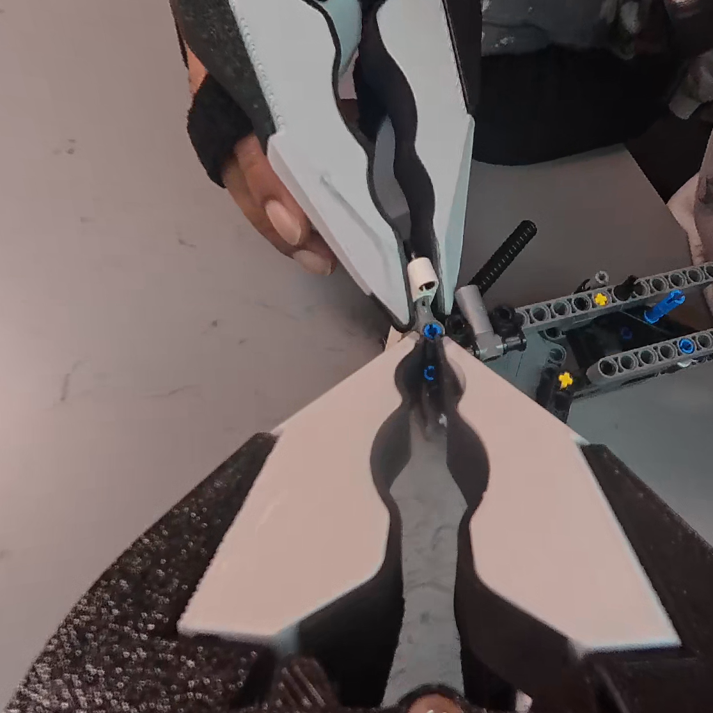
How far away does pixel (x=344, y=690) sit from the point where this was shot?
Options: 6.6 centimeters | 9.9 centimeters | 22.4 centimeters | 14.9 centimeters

14.9 centimeters

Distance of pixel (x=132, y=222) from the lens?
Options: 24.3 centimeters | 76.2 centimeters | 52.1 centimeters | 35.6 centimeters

24.3 centimeters

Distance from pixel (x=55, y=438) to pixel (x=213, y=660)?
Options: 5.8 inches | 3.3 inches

5.8 inches

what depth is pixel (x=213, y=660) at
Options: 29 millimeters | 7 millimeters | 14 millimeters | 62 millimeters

62 millimeters

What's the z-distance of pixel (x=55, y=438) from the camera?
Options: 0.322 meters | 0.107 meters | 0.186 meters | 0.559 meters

0.186 meters

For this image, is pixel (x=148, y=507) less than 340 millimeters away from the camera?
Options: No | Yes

Yes

